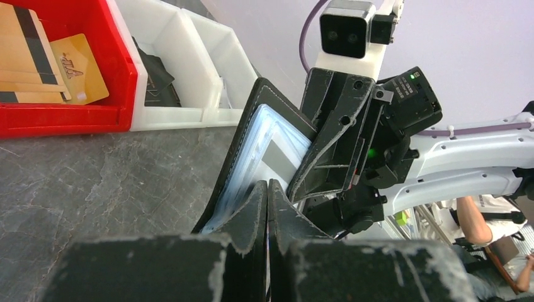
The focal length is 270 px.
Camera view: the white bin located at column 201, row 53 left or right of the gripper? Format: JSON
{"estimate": "left"}
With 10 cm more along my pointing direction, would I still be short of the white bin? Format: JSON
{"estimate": true}
